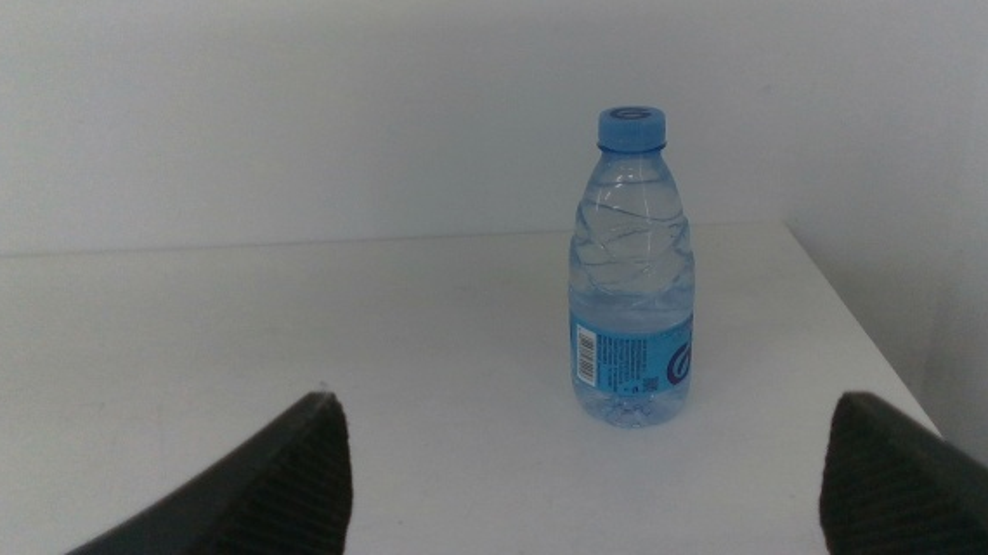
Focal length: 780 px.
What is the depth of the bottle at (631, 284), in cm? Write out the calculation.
True span ≈ 16.9 cm
Edge pixels: (631, 106), (631, 425)
Apparent span = 425 - 106 = 319 px
Distance from the camera = focal length * true span / apparent span = 780 * 16.9 / 319 = 41.3 cm
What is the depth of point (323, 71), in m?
0.59
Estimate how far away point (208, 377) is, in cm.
47.7
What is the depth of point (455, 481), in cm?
39.5
